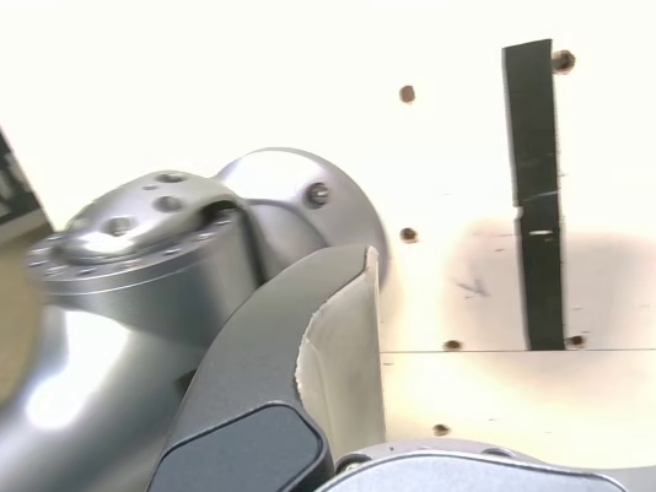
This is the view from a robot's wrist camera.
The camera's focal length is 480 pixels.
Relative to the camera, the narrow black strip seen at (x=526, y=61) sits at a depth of 192 mm.
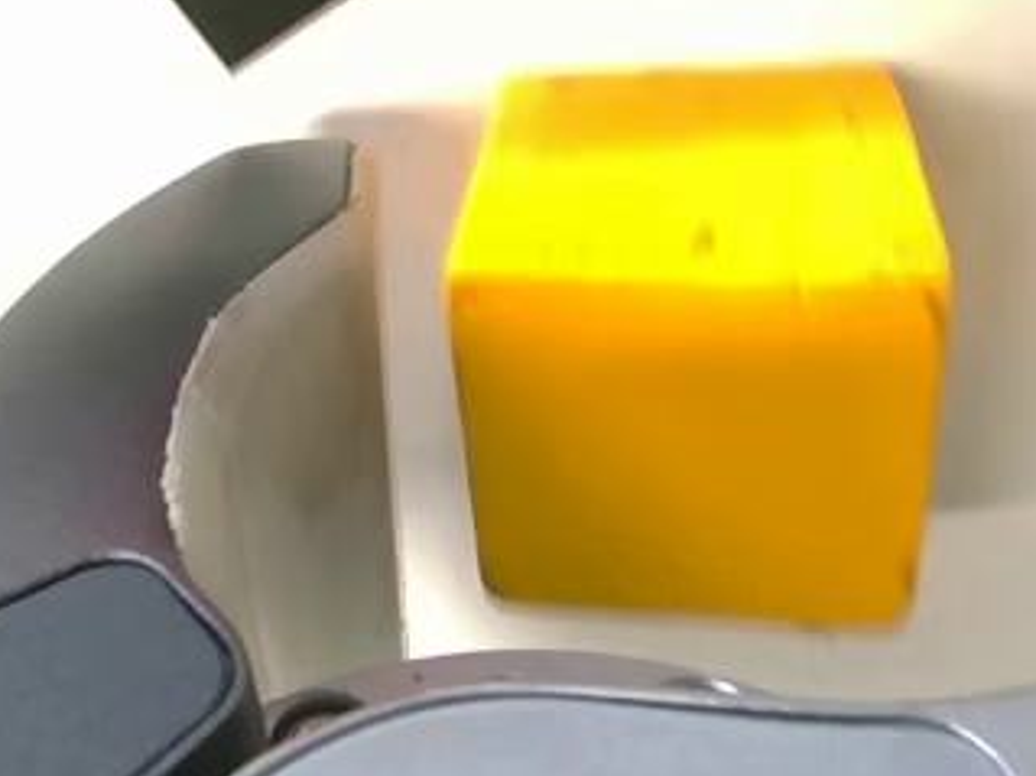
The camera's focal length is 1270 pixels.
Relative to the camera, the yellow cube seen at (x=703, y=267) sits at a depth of 103 mm.
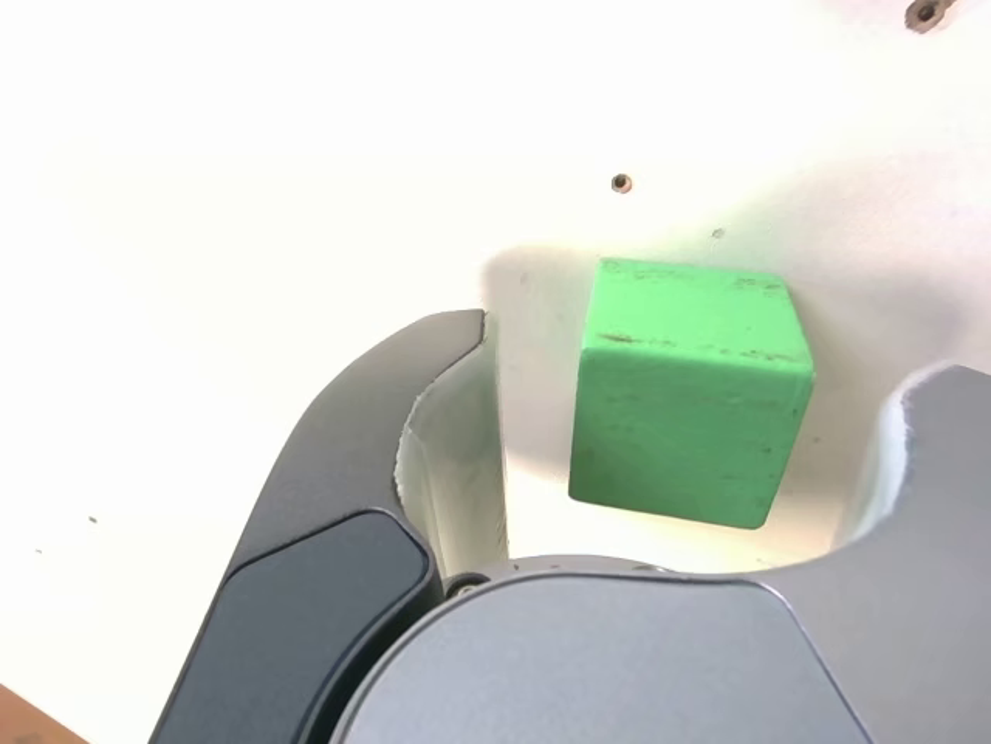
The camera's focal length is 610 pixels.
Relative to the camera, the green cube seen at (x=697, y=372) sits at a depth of 97 mm.
